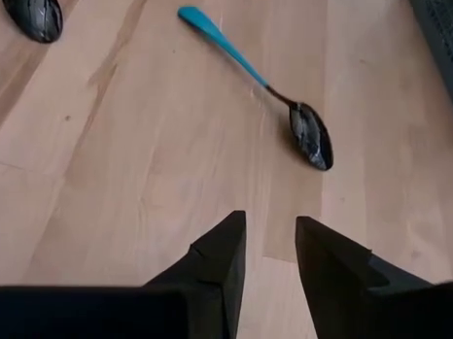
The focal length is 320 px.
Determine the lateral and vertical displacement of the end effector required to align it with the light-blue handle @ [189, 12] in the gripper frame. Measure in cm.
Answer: Left 6.1cm; up 8.8cm
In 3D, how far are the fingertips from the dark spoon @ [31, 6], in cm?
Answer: 23.8cm
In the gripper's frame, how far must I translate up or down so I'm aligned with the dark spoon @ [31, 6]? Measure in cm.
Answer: Up 8.5cm
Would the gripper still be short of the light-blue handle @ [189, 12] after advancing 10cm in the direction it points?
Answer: Yes
